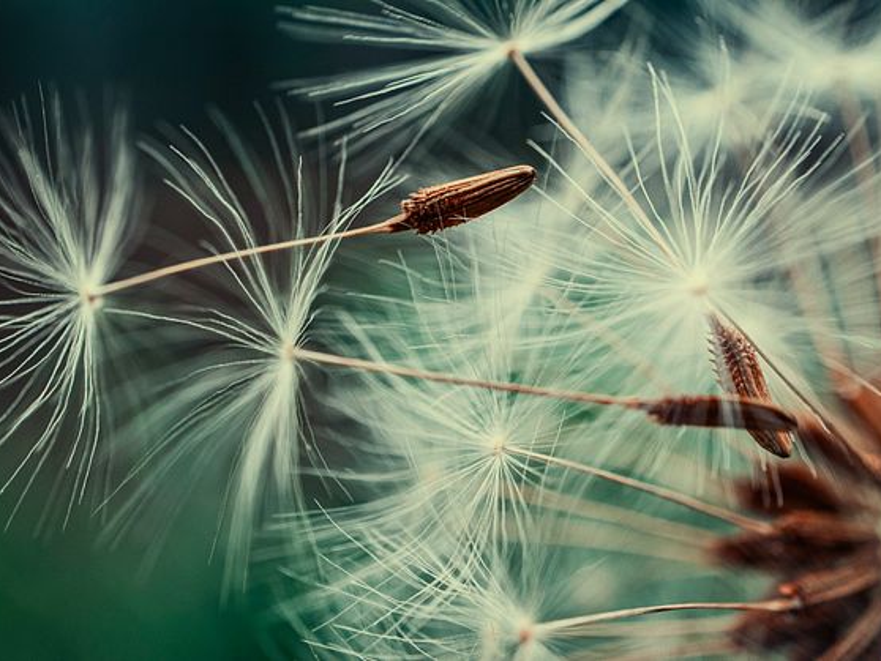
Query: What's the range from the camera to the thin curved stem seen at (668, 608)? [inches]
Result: Around 1.6 in.
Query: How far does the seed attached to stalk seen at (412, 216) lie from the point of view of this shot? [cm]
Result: Around 4.0 cm.
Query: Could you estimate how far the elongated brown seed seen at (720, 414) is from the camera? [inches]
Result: Around 1.5 in.
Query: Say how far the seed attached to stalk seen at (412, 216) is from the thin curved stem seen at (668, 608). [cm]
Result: Around 1.1 cm.
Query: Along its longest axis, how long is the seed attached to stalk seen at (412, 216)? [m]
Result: Around 0.011 m.
